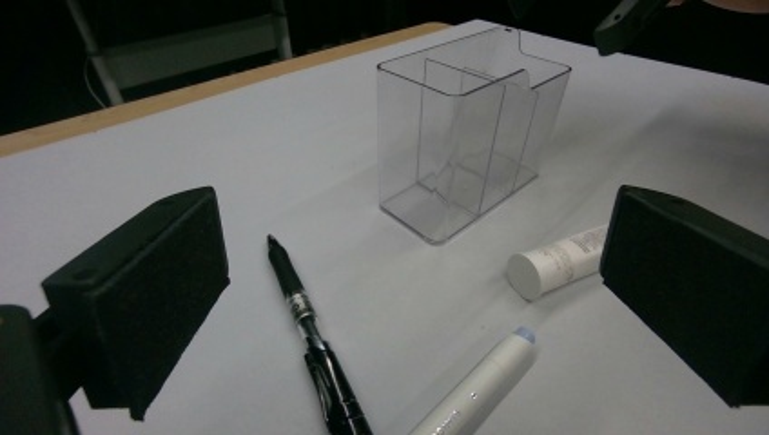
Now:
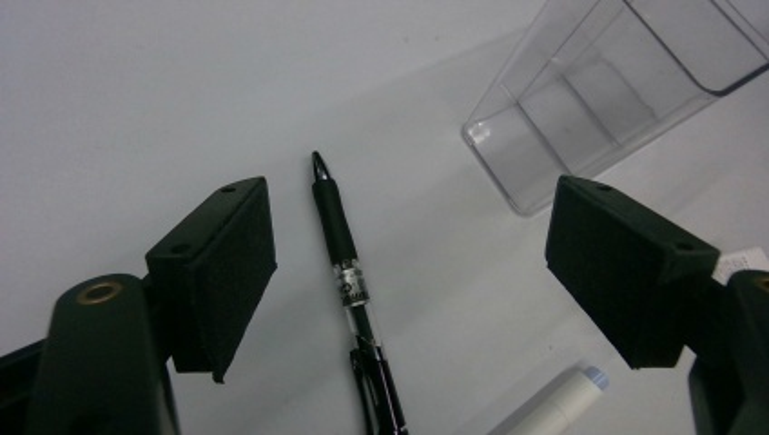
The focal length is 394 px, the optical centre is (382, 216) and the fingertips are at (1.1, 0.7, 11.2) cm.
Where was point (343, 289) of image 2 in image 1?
[293, 309]
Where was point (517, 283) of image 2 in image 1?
[443, 288]
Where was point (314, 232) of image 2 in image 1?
[272, 285]
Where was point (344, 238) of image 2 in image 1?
[292, 277]
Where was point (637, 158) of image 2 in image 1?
[522, 194]
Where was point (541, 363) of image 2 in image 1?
[477, 340]
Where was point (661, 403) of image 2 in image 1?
[586, 347]
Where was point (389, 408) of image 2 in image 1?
[334, 384]
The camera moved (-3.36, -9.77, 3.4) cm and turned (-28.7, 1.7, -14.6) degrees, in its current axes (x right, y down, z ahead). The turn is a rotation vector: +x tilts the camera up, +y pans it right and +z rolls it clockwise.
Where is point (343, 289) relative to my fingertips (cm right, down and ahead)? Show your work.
Match in image 1: (293, 309)
Lens distortion: small
Corrected for the turn = (293, 309) rotated by (28.7, -1.7, 14.6) degrees = (283, 81)
Parallax in y = 81 - 289 = -208 px
Pixels from centre = 81 - 216 = -135 px
Depth = (focal length * move down - pixels from centre * move ahead) / parallax = (394 * (-9.77) - (-135) * 3.4) / (-208) = (-3849.38 - (-459)) / (-208) = -3390.38 / (-208) = 16.3 cm
Right of the camera = (x - centre x) * depth / focal length = (343 - 382) * 16.3 / 394 = -1.6 cm
Down from the camera = (y - centre y) * depth / focal length = (289 - 216) * 16.3 / 394 = 3.0 cm
From the fingertips = (right, down, depth) - fingertips = (-1.6, 3.0, 16.3) - (1.1, 0.7, 11.2) = (-2.7, 2.3, 5.1) cm
Between the fingers? no
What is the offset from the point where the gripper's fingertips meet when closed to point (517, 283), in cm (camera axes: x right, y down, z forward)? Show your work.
Match in image 1: (443, 288)
Lens distortion: small
Corrected for the turn = (443, 288) rotated by (28.7, -1.7, 14.6) degrees = (438, 100)
Parallax in y = 100 - 283 = -183 px
Pixels from centre = 100 - 216 = -116 px
Depth = (focal length * move down - pixels from centre * move ahead) / parallax = (394 * (-9.77) - (-116) * 3.4) / (-183) = (-3849.38 - (-394.4)) / (-183) = -3454.98 / (-183) = 18.9 cm
Right of the camera = (x - centre x) * depth / focal length = (517 - 382) * 18.9 / 394 = 6.5 cm
Down from the camera = (y - centre y) * depth / focal length = (283 - 216) * 18.9 / 394 = 3.2 cm
From the fingertips = (right, down, depth) - fingertips = (6.5, 3.2, 18.9) - (1.1, 0.7, 11.2) = (5.4, 2.5, 7.7) cm
Between the fingers? no
